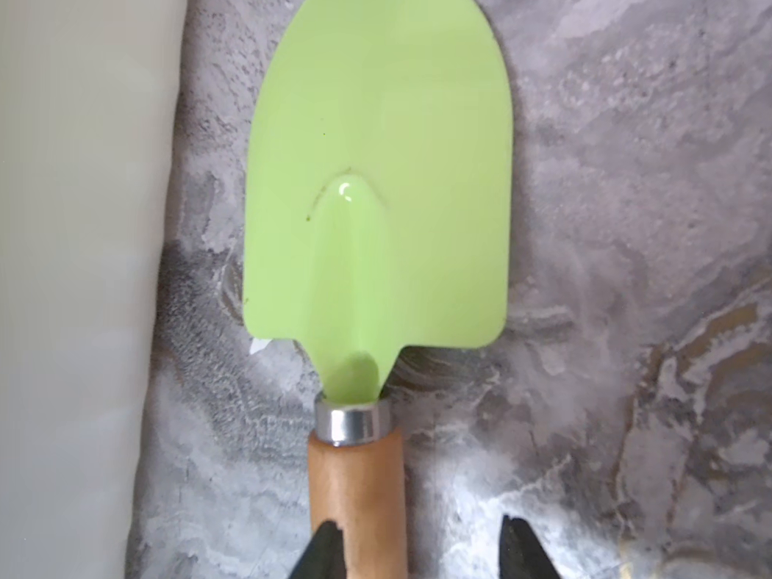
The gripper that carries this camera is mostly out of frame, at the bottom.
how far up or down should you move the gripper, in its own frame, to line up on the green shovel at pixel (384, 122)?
6.5 centimeters up

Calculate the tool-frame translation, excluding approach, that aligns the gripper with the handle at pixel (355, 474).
1.6 centimeters left and 0.2 centimeters up

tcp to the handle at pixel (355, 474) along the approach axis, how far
around 1.5 centimeters

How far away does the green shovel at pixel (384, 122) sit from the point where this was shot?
around 11.7 centimeters

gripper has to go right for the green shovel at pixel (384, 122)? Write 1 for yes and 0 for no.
0

